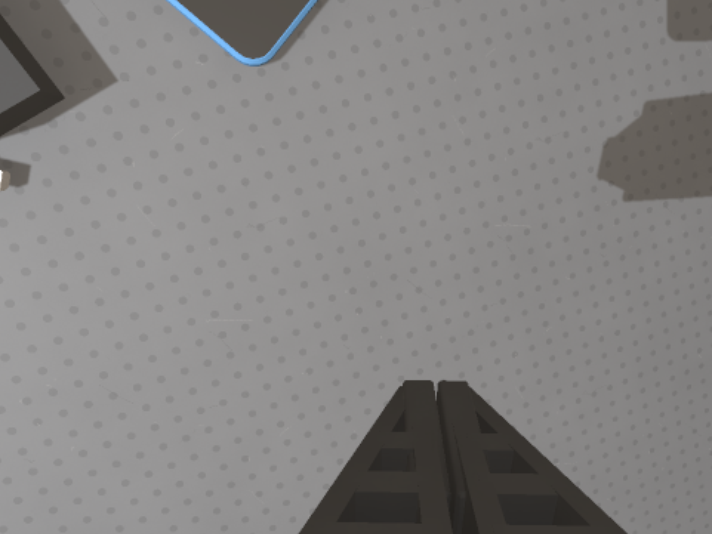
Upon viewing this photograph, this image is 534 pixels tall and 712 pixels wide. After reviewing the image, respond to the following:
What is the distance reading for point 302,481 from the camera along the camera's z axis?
0.862 feet

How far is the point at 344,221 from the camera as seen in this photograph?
9.41 inches

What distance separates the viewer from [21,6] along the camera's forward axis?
0.651 feet

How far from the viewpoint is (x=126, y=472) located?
244 millimetres

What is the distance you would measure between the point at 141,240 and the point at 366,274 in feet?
0.337

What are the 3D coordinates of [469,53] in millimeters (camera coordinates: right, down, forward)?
(55, -102, 234)

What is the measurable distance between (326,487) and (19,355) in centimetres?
15.6

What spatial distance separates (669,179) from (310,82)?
0.204 meters

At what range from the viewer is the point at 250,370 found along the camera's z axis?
0.805 feet

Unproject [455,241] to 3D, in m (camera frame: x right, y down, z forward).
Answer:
(0.051, -0.013, 0.252)

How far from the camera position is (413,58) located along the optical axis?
0.229m

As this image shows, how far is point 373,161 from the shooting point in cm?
23.6

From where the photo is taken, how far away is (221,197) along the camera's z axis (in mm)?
226

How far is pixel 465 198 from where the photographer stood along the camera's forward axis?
248 mm

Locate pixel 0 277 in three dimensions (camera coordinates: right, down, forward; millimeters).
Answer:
(-147, 4, 217)
